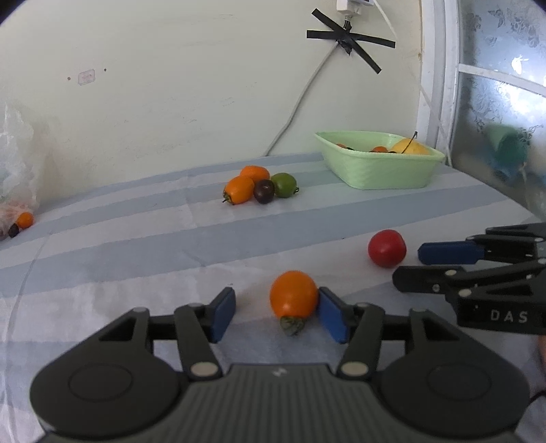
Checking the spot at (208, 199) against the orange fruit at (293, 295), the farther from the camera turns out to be the spot at (208, 199).
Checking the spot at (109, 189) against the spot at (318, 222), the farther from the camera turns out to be the spot at (109, 189).
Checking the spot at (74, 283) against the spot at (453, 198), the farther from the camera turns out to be the spot at (453, 198).
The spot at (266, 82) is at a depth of 16.0 inches.
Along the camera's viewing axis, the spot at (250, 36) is 13.7 inches out.
